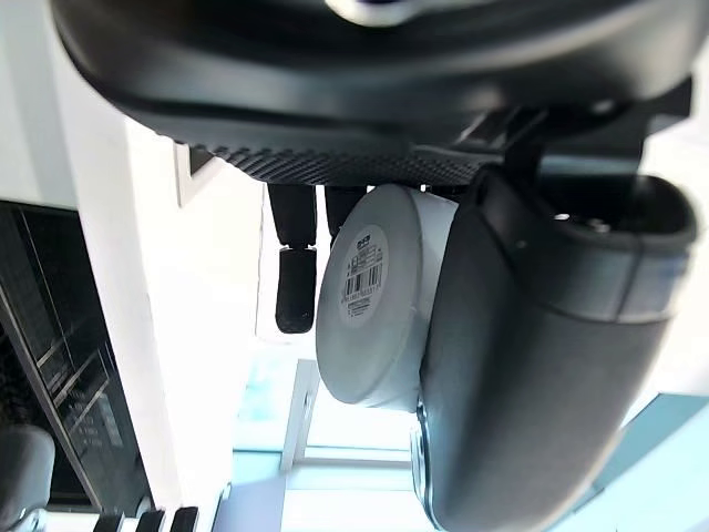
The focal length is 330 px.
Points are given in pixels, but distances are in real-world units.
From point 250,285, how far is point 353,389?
0.812 meters

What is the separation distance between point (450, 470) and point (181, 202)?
0.349m

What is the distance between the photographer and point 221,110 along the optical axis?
0.157 ft

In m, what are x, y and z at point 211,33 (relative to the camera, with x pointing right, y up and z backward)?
(-0.019, 0.029, -0.038)

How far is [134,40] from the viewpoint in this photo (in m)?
0.039

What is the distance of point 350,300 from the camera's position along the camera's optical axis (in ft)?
0.338

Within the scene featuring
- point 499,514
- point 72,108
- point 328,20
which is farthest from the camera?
point 72,108

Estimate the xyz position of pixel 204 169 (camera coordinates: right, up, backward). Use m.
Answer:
(-0.195, 0.131, -0.383)

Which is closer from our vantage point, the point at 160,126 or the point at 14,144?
the point at 160,126

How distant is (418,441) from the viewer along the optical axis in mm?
75

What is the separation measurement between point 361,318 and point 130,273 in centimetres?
26.6

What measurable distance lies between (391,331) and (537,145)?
4.8cm

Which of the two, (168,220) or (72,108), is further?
(168,220)

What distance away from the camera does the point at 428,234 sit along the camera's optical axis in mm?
78

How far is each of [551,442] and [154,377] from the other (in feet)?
1.278

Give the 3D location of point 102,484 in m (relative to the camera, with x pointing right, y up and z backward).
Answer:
(-0.410, -0.306, -0.494)

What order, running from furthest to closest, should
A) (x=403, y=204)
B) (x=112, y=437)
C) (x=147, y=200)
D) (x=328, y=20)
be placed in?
(x=112, y=437), (x=147, y=200), (x=403, y=204), (x=328, y=20)

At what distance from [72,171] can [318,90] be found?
27.2 centimetres

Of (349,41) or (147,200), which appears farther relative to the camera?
(147,200)

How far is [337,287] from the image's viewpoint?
0.114 meters

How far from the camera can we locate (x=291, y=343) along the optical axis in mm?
1112

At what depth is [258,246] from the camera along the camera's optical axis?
863mm

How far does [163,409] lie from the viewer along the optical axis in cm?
36.9
